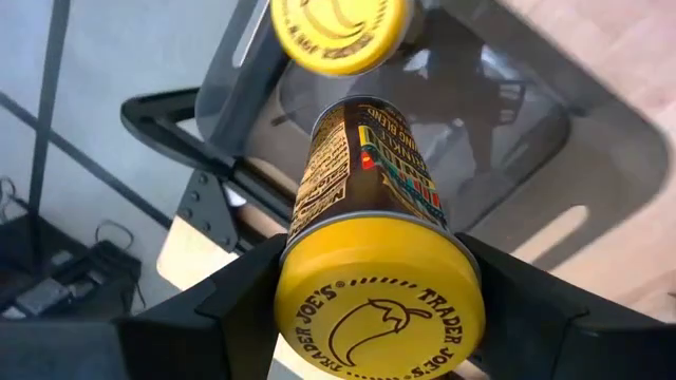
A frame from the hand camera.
At what distance from the camera does point <261, 213> appear?
A: 7.5 inches
B: 11.4 inches

B

At what distance from the camera does point <520, 346> appear?
A: 1.5 inches
B: 2.8 inches
C: 10.6 inches
D: 5.5 inches

B

At what distance from the camera does point <282, 278> appear?
A: 6.3 inches
B: 0.6 inches
C: 3.0 inches
D: 1.4 inches

C

At what distance from the camera does point <554, 165> appear?
A: 14.9 inches
B: 8.6 inches

B

At what distance from the camera does point <609, 177> appear?
A: 18.4 inches
B: 3.8 inches
C: 8.4 inches

C

